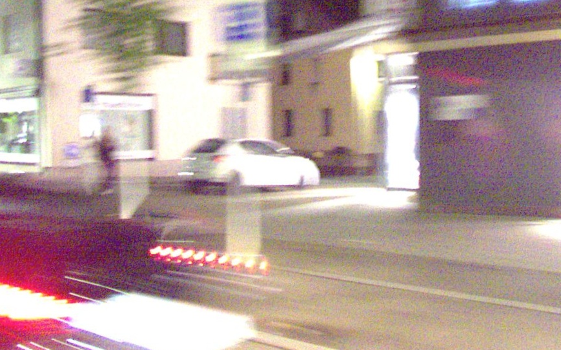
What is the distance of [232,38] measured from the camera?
695 centimetres

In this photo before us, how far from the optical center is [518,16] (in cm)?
1004

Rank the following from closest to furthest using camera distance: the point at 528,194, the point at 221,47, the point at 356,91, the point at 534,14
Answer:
the point at 221,47, the point at 534,14, the point at 528,194, the point at 356,91

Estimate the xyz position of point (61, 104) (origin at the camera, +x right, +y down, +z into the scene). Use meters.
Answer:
(-7.28, -2.29, 21.31)

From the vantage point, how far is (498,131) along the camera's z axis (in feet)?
35.3

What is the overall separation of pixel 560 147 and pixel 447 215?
2130mm

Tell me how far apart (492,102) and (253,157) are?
6836 millimetres

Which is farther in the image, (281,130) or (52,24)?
(281,130)

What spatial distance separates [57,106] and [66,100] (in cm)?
36

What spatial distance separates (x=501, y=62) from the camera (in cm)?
1067

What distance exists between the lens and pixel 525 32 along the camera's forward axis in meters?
9.82

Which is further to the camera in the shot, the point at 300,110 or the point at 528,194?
the point at 300,110

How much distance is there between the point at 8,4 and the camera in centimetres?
2262

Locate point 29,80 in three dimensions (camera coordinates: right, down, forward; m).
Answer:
(-8.55, -3.15, 21.73)

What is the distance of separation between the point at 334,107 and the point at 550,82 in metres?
23.4

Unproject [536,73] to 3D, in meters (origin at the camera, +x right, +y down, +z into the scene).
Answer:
(4.14, -1.61, 10.39)

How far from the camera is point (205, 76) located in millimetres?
25581

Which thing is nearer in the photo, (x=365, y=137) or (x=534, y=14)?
(x=534, y=14)

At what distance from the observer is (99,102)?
22.4 m

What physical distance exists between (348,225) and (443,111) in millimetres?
2688

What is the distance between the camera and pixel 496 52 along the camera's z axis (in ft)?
35.1

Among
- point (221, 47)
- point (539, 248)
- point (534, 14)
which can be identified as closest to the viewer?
point (221, 47)

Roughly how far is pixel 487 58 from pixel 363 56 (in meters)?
5.22
